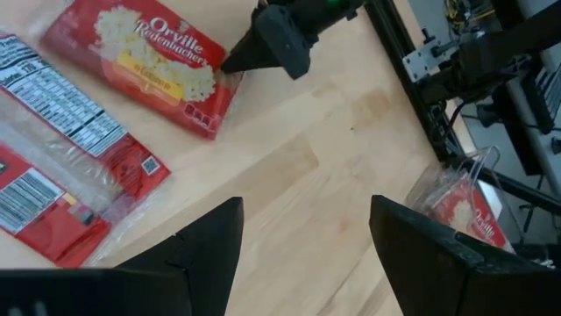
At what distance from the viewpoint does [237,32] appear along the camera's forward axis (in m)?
0.34

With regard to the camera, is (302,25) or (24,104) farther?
(302,25)

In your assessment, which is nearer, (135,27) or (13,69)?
(13,69)

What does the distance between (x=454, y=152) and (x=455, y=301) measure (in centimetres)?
56.1

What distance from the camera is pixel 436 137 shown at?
21.27 inches

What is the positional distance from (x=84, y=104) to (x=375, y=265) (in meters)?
0.39

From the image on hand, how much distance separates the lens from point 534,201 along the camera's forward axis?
1.575ft

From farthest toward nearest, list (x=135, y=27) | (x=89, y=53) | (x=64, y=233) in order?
(x=135, y=27)
(x=89, y=53)
(x=64, y=233)

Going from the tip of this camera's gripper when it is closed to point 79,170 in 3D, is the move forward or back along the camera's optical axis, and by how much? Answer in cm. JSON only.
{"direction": "forward", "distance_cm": 10.5}

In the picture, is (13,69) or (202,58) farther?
(202,58)

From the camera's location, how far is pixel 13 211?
194mm

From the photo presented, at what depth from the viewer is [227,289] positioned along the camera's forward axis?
0.278ft

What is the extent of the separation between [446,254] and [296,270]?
0.914ft

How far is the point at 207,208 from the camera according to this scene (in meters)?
0.28

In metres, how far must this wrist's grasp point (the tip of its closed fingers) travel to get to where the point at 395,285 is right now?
0.04

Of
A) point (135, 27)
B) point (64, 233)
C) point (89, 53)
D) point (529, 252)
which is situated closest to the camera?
point (64, 233)

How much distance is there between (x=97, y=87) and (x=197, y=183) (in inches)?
4.79

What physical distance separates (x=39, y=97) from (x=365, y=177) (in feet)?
1.25

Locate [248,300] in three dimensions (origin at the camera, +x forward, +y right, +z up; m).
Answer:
(0.284, -0.034, -0.140)

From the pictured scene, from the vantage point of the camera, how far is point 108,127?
0.23 meters

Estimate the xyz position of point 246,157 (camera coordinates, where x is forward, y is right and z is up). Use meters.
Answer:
(0.316, -0.040, 0.004)

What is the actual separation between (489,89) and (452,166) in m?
0.14

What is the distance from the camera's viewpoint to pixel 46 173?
0.20 metres

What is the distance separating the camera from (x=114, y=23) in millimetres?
251

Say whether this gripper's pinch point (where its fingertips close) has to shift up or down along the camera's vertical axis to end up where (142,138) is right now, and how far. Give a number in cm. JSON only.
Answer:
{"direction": "up", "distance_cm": 4.0}

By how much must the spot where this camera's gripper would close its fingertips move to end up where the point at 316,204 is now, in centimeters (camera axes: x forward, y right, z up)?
(24.9, 3.3, -3.6)

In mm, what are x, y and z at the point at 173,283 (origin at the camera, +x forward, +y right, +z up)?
(50, -20, -22)
